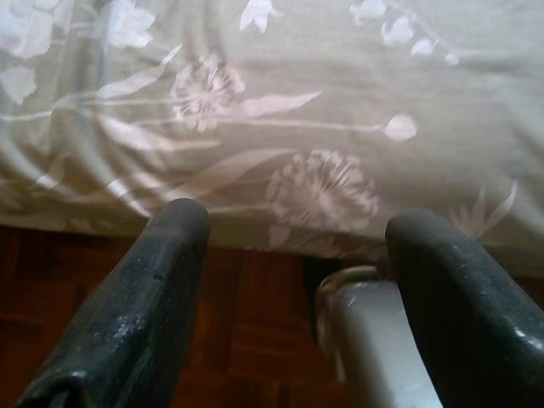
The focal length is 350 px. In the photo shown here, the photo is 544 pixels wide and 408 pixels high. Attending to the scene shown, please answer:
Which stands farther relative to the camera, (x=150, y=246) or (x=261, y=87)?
(x=261, y=87)

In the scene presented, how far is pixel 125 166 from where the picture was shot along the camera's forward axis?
10.61 inches

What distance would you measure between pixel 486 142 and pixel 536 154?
0.122 feet

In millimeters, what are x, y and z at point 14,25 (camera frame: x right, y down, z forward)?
(-199, -139, 267)

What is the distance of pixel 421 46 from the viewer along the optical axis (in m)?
0.26

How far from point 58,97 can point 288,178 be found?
189 millimetres

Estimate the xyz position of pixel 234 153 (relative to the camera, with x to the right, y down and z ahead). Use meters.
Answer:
(-0.028, -0.039, 0.262)

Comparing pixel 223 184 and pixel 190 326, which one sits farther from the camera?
pixel 223 184

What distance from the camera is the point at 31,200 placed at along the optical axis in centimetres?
29.2

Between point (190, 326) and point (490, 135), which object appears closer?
point (190, 326)

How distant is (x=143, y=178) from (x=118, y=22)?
0.12 metres

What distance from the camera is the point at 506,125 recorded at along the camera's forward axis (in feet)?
0.81

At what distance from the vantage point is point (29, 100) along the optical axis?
10.42 inches

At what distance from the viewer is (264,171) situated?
0.26 m

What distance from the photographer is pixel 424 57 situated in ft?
0.84

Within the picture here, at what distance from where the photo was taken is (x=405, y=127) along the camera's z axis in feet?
0.82

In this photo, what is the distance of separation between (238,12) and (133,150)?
0.14 meters

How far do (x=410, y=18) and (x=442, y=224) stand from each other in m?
0.23

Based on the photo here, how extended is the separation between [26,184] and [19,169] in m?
0.01

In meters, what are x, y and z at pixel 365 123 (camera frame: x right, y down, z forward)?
(0.070, -0.060, 0.254)

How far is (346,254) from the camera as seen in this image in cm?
33.7
